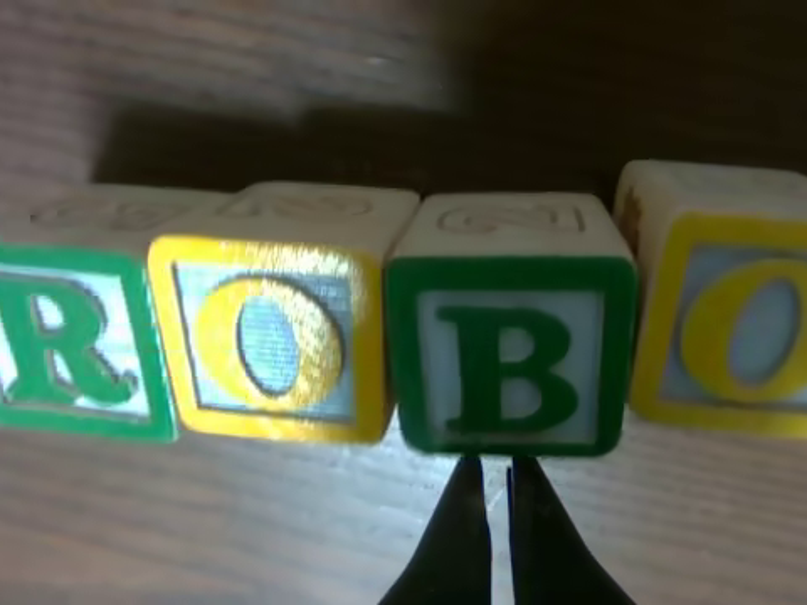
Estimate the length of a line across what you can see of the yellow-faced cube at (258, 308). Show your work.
Actual size ≈ 2.9 cm
Edge pixels: (156, 300), (381, 318)
Size in the image = √((381 − 156)² + (318 − 300)²) = 226 px
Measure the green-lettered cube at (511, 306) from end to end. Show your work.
Actual size ≈ 3.9 cm
Edge pixels: (511, 194), (511, 452)
Size in the image = 452 − 194 = 258 px
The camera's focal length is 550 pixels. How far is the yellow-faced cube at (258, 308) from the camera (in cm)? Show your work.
Depth = focal length × actual size / size in the image = 550 × 2.9 / 226 = 7.1 cm
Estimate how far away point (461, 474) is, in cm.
8.4
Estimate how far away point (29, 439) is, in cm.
12.1
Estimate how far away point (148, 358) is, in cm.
7.3
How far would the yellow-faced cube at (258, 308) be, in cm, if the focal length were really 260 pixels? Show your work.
Depth = focal length × actual size / size in the image = 260 × 2.9 / 226 = 3.3 cm
